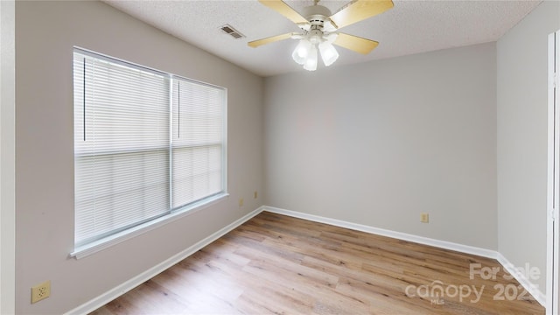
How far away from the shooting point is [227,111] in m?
3.18

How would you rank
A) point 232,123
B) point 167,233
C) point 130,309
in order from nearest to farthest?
point 130,309 → point 167,233 → point 232,123

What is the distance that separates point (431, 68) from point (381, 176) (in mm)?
1503

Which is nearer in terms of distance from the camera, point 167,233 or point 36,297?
point 36,297

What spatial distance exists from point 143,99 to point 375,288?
9.48 ft

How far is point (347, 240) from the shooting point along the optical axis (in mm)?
2947

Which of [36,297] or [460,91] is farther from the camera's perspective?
[460,91]

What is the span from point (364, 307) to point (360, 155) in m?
1.96

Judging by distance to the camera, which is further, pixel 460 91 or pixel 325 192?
pixel 325 192

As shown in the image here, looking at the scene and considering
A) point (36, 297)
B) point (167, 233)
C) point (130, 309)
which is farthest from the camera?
point (167, 233)

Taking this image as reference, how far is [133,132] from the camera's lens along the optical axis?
206 cm

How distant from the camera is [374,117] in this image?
121 inches

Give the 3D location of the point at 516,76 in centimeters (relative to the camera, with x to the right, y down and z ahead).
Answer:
(228, -78, 207)

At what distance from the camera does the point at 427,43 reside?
246 cm

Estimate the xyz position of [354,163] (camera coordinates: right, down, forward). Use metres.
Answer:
(1.13, 0.09, 3.24)

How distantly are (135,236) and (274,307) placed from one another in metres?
1.43

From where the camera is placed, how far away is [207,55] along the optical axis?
9.07ft

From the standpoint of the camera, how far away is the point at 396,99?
115 inches

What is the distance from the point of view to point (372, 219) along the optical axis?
124 inches

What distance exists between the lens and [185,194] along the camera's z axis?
264 centimetres

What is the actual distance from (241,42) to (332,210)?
2.71 metres

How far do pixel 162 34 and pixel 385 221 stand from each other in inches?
141

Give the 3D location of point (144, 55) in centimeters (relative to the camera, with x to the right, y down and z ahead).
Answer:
(-130, -98, 207)
